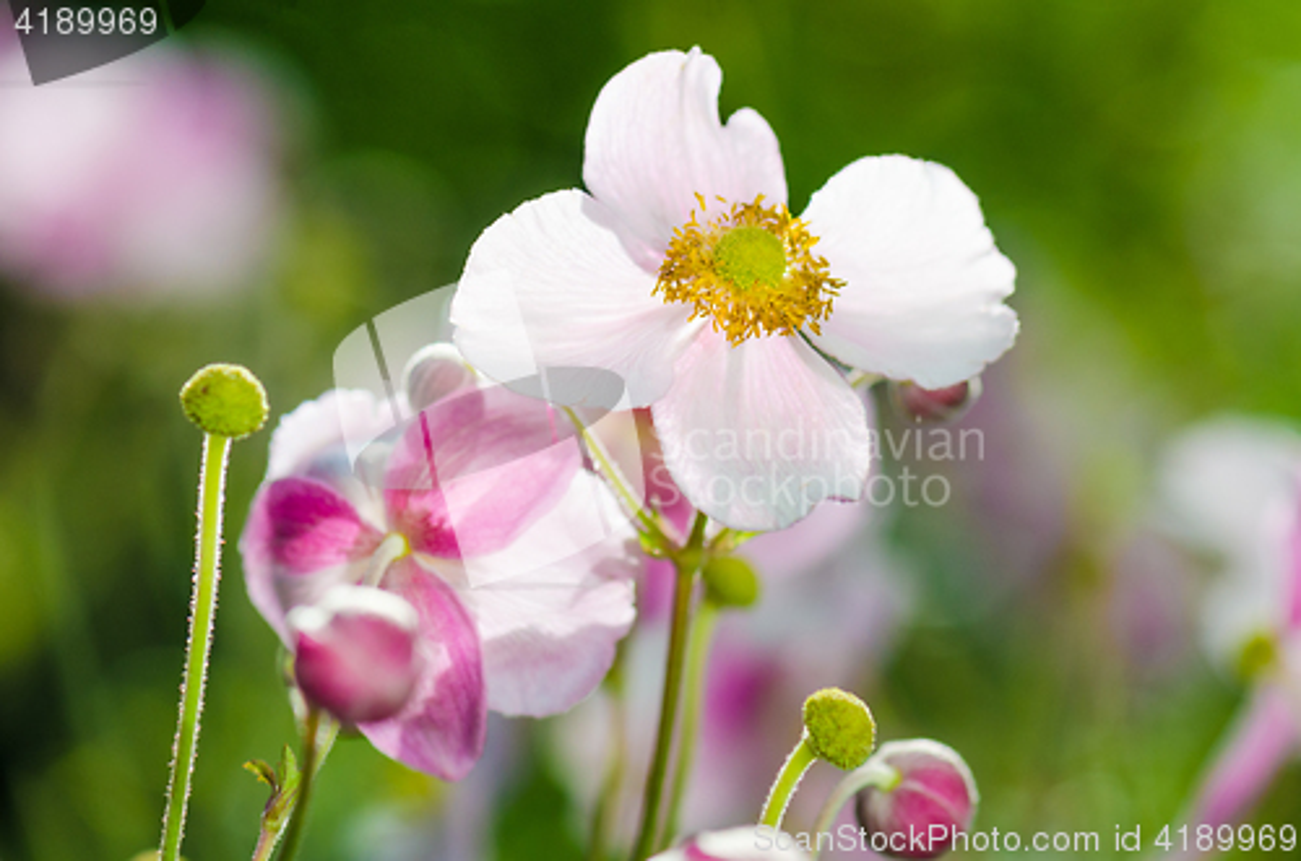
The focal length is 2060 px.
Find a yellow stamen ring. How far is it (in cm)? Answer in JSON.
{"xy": [748, 271], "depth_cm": 23.1}
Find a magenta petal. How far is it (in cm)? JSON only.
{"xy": [441, 685], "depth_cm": 22.1}
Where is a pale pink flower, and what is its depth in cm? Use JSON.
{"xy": [735, 290], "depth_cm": 23.4}
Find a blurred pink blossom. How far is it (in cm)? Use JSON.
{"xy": [448, 557], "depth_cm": 22.8}
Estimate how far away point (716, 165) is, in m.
0.233
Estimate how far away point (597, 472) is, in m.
0.233
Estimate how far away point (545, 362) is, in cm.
22.0
